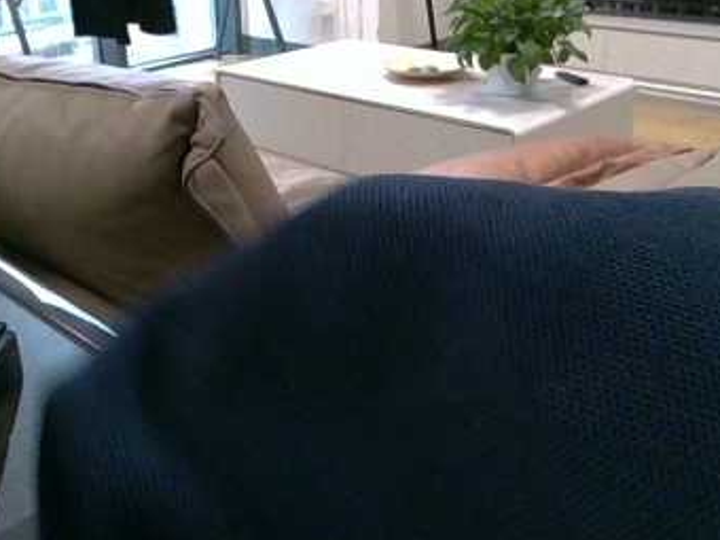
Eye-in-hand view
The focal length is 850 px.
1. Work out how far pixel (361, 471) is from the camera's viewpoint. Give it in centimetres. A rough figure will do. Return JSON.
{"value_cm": 9}
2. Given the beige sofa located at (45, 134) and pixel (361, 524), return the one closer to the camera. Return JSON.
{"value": "pixel (361, 524)"}
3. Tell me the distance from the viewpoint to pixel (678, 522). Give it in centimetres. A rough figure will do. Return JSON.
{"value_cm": 8}
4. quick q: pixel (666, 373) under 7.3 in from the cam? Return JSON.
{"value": true}
